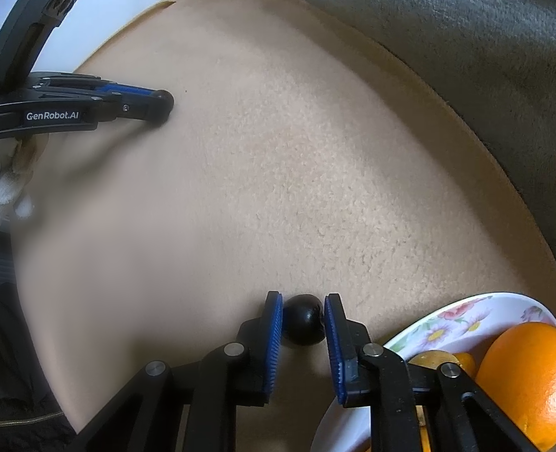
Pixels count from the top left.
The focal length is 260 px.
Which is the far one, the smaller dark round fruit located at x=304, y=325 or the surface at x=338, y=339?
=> the smaller dark round fruit located at x=304, y=325
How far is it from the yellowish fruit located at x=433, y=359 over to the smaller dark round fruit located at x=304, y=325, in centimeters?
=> 6.6 cm
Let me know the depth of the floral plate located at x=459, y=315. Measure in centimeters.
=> 9.6 cm
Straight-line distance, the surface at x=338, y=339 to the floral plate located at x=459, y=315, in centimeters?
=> 6.9 cm
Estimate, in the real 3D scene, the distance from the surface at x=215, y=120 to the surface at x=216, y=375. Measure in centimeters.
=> 16.6 cm
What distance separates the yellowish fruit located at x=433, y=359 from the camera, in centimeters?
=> 9.1 cm
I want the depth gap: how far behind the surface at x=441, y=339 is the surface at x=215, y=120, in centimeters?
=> 7.3 cm
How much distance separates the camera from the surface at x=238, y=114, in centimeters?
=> 17.1 cm
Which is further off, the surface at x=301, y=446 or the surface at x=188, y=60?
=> the surface at x=188, y=60
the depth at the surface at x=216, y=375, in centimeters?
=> 6.4 cm
